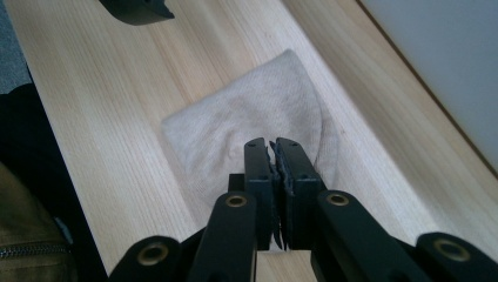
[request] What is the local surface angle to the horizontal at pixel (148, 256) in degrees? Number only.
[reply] 62
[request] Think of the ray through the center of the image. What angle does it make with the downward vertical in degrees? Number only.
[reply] 13
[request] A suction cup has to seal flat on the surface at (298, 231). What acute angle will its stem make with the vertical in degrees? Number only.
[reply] 29
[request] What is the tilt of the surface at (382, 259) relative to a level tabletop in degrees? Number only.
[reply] 57
